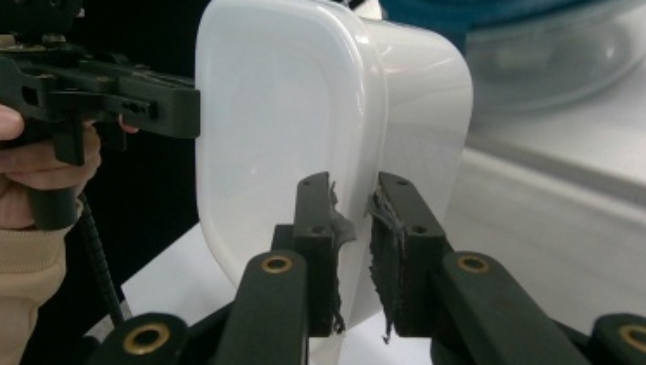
**Question:** Depth estimate for the container at (301,116), please.
A: 12.9 cm
B: 7.0 cm
C: 3.8 cm
**Answer:** A

**Question:** Give me the range from the camera to the surface at (579,324).
A: 29.2 cm
B: 107.1 cm
C: 55.9 cm
**Answer:** A

**Question:** How far does the surface at (40,92) lie from the point of view of this shot?
A: 2.8 cm
B: 5.0 cm
C: 9.1 cm
D: 16.6 cm
**Answer:** D

**Question:** From where the camera sits, does the surface at (197,239) lie nearer than the surface at (287,196)?
A: No
B: Yes
**Answer:** A

